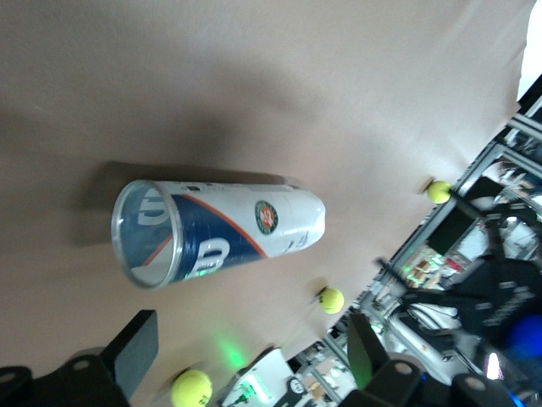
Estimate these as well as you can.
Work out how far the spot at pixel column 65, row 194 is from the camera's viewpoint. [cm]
It's roughly 20.6 centimetres from the lens.
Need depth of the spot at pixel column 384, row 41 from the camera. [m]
Estimated at 0.340 metres.
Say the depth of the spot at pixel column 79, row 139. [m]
Its depth is about 0.190 metres.
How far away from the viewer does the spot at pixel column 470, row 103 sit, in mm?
718 millimetres, roughly.
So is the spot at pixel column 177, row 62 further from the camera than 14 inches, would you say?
No.
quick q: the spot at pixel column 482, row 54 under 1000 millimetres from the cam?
Yes.
